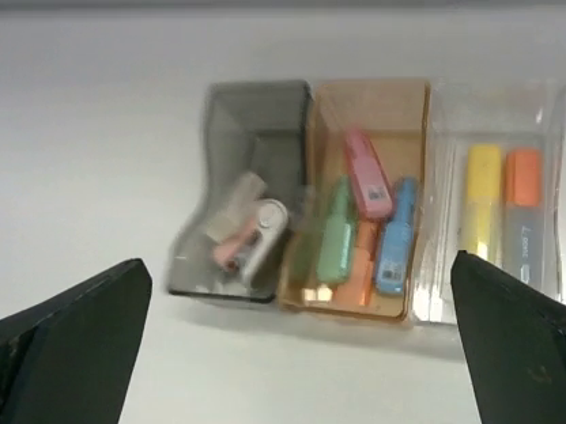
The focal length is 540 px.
[INFO] the pink marker lateral side: right
